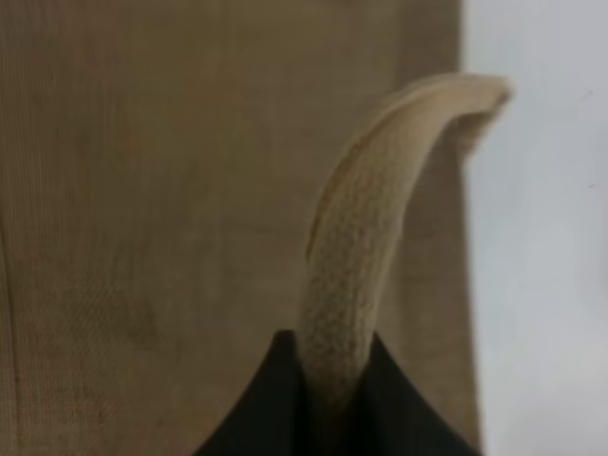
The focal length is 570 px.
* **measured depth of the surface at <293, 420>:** 3.5 inches
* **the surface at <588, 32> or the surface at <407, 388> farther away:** The surface at <588, 32>
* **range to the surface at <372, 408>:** 3.5 inches
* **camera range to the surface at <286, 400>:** 3.6 inches
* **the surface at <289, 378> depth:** 3.9 inches
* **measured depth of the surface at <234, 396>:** 9.4 inches
